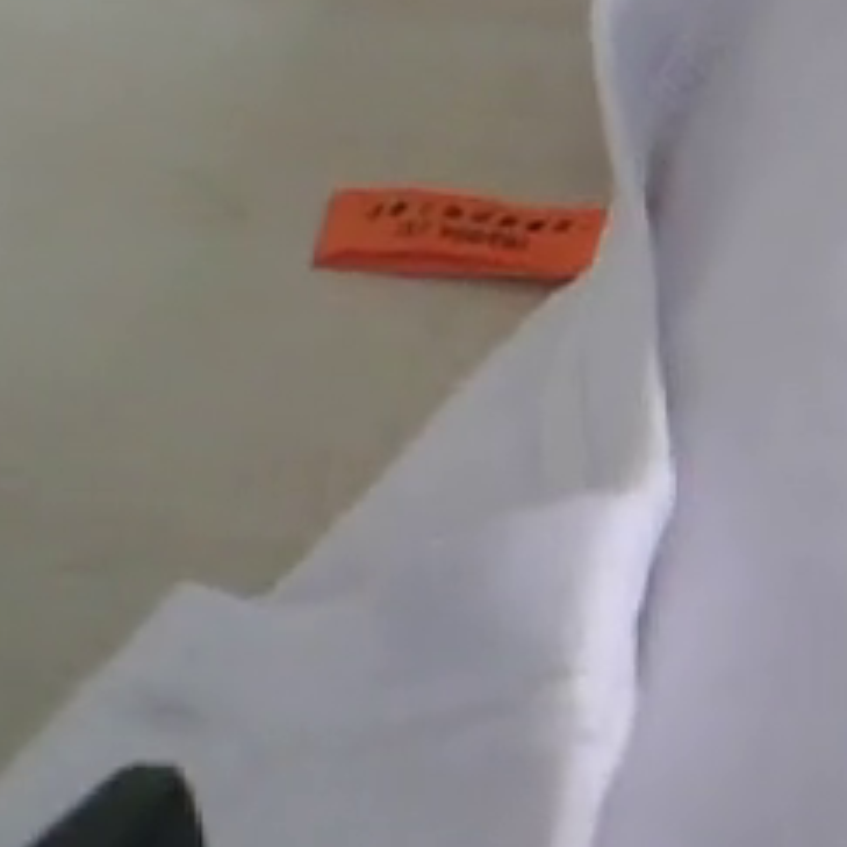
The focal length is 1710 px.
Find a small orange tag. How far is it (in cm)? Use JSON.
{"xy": [381, 228], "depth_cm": 28.1}
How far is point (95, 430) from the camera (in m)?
0.273
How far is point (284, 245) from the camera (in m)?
0.286
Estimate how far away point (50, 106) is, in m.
0.310
